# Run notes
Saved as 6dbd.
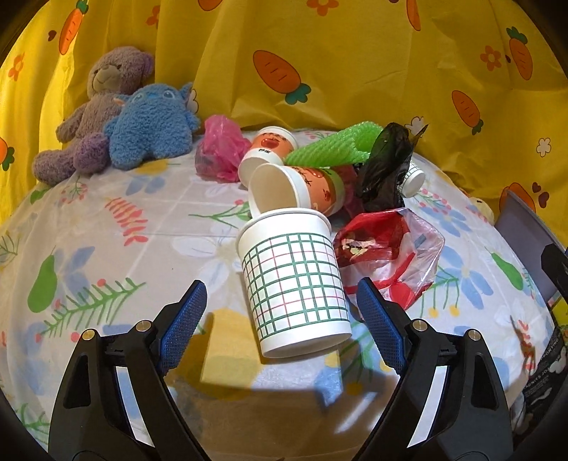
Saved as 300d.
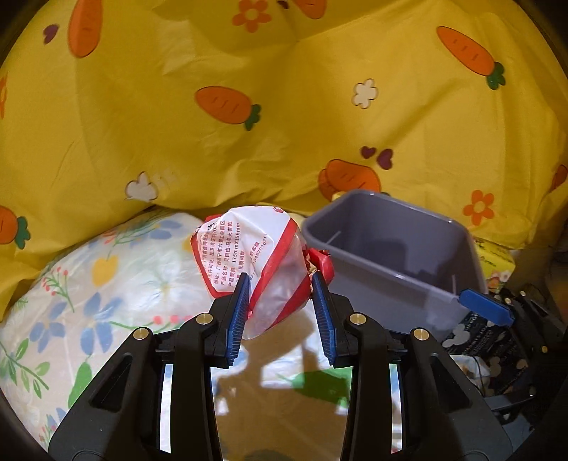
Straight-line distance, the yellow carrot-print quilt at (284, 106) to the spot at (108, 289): 0.52 m.
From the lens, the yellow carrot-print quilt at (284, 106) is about 0.48 m away.
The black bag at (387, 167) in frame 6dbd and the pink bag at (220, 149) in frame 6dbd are 0.20 m apart.
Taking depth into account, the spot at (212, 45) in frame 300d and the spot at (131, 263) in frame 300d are 0.43 m apart.
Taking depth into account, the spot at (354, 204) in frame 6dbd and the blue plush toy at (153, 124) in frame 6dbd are 0.36 m apart.
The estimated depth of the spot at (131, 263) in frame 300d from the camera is 0.26 m.
